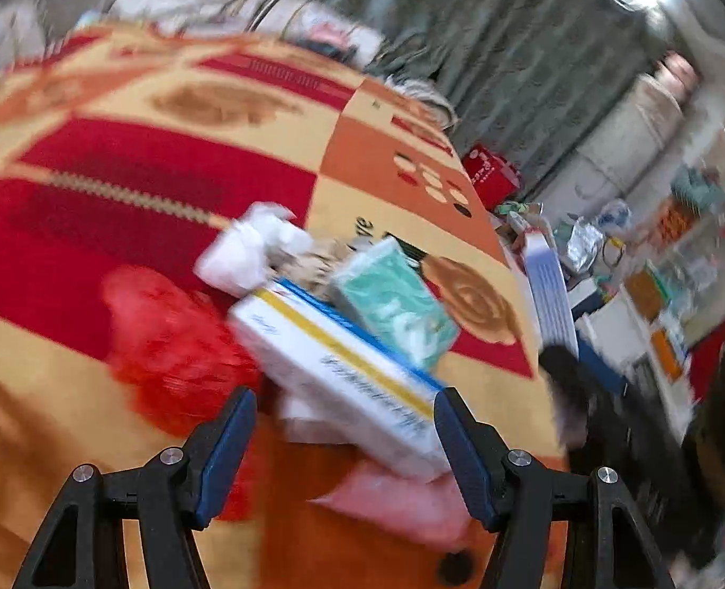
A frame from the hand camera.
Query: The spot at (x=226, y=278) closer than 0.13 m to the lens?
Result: No
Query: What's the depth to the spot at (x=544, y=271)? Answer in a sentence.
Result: The camera is 0.143 m from the spot at (x=544, y=271).
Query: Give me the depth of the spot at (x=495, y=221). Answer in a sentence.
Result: The camera is 2.107 m from the spot at (x=495, y=221).
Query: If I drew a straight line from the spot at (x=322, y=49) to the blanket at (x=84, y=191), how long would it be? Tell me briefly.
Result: 1.279 m
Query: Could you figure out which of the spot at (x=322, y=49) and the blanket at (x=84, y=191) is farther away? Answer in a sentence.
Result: That would be the spot at (x=322, y=49).
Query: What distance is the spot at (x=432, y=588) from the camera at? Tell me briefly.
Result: Around 0.131 m.
